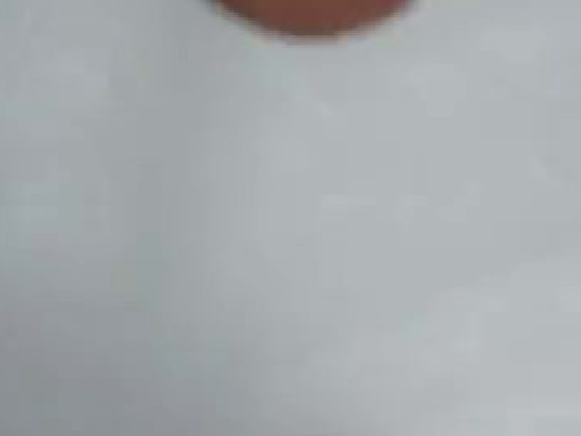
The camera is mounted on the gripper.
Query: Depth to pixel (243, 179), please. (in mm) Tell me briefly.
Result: Approximately 190 millimeters.
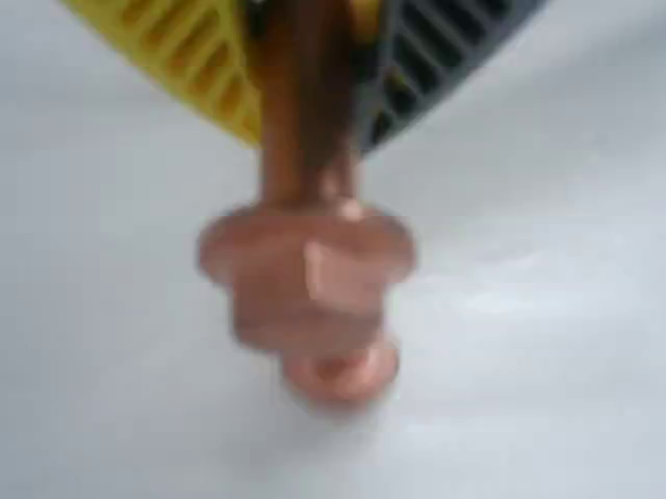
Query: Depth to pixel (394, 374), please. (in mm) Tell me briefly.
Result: Approximately 193 millimeters.
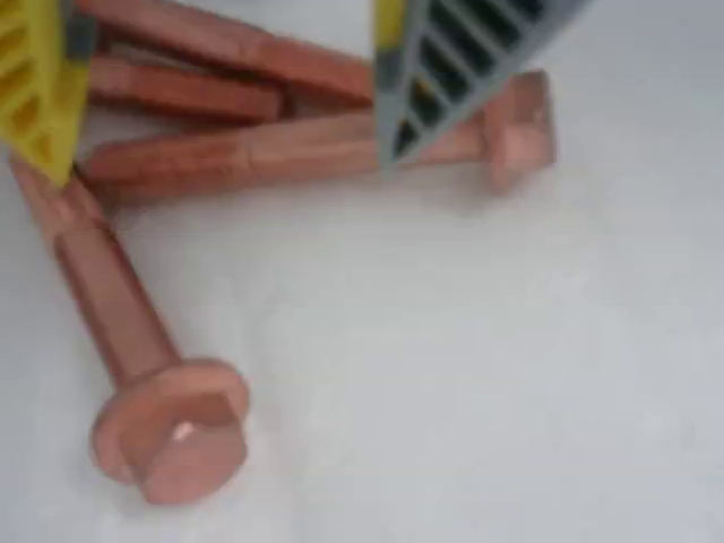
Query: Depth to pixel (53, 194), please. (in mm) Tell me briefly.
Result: Approximately 126 millimeters.
